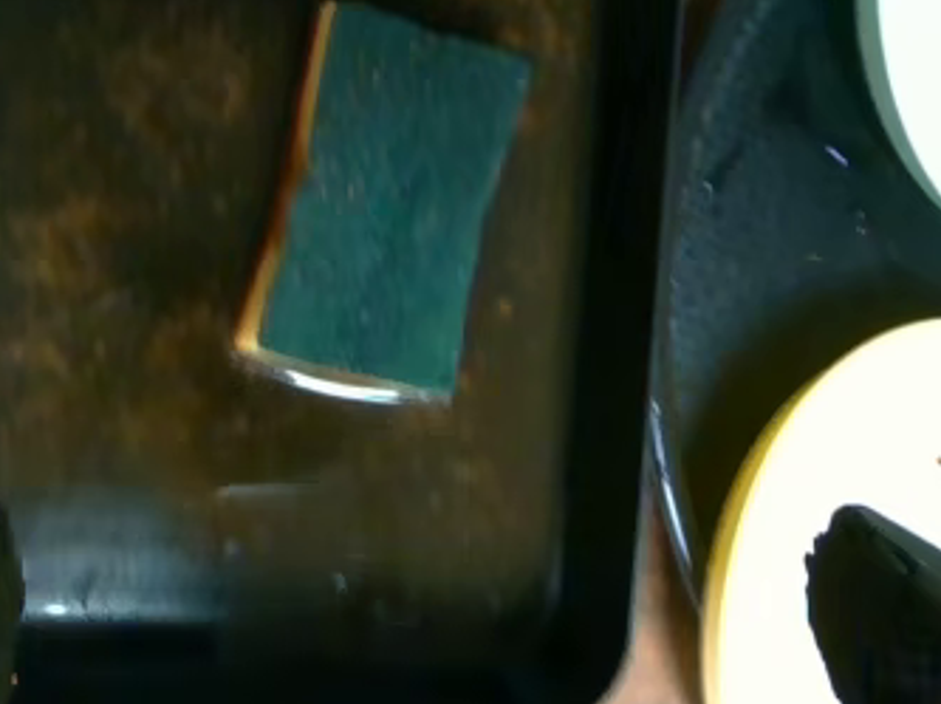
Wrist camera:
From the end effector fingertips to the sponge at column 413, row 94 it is 6 inches.
